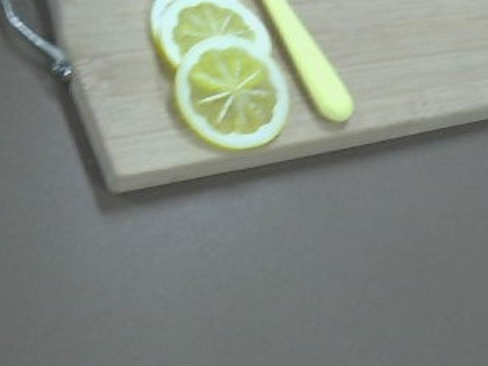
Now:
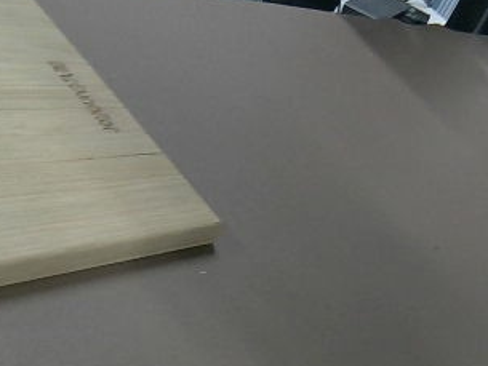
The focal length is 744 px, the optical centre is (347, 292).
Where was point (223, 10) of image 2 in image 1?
out of view
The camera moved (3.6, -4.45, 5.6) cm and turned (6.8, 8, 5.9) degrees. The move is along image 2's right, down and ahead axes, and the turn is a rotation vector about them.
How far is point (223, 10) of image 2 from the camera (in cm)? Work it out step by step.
Same point in image 1: out of view, so can't triangulate
Depth ≈ 51.7 cm
